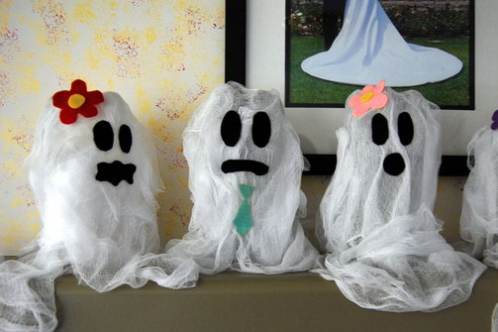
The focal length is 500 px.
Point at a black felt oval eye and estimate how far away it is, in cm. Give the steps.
Pixel: (260, 129)
Opposite edges: (260, 148), (261, 111)
Span in the image = √((261 − 260)² + (148 − 111)²) = 37 px
Actual span ≈ 3.9 cm
Depth = focal length × actual span / span in the image = 500 × 3.9 / 37 = 52.7 cm
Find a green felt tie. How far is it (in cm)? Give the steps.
Pixel: (244, 211)
Opposite edges: (242, 235), (247, 185)
Span in the image = √((247 − 242)² + (235 − 185)²) = 50 px
Actual span ≈ 5.3 cm
Depth = focal length × actual span / span in the image = 500 × 5.3 / 50 = 53.0 cm
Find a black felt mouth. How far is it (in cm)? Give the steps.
Pixel: (245, 166)
Opposite edges: (221, 165), (267, 167)
Span in the image = √((267 − 221)² + (167 − 165)²) = 46 px
Actual span ≈ 4.9 cm
Depth = focal length × actual span / span in the image = 500 × 4.9 / 46 = 53.3 cm
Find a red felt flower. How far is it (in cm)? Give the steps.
Pixel: (77, 102)
Opposite edges: (55, 106), (102, 94)
Span in the image = √((102 − 55)² + (106 − 94)²) = 49 px
Actual span ≈ 5.0 cm
Depth = focal length × actual span / span in the image = 500 × 5.0 / 49 = 51.0 cm
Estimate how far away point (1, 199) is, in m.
0.63
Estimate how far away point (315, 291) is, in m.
0.48
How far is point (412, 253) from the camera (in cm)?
51.5
